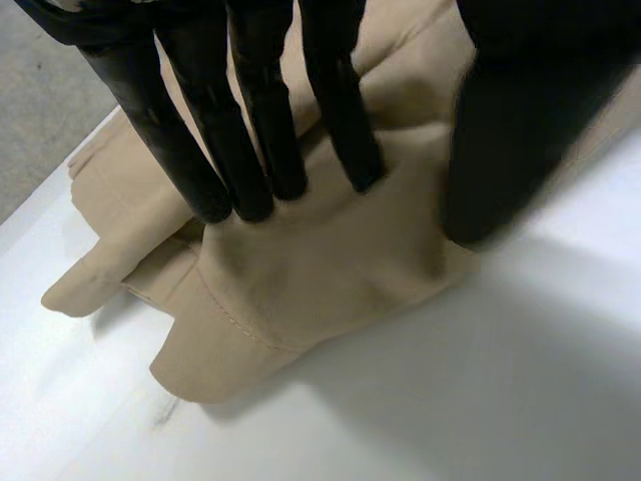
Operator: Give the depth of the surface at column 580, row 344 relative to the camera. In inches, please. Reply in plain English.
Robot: From where the picture was taken, the surface at column 580, row 344 is about 6.6 inches away.
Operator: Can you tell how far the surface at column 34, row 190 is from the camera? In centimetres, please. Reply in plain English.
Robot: From the lens, the surface at column 34, row 190 is about 58.8 centimetres away.
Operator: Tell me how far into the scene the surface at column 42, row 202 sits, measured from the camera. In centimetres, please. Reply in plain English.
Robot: Measured from the camera, the surface at column 42, row 202 is 53.5 centimetres away.
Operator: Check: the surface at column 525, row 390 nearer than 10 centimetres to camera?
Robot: no
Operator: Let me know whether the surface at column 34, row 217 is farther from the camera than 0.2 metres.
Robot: yes
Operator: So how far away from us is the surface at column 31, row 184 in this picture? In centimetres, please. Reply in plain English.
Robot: The surface at column 31, row 184 is at a depth of 58.4 centimetres.
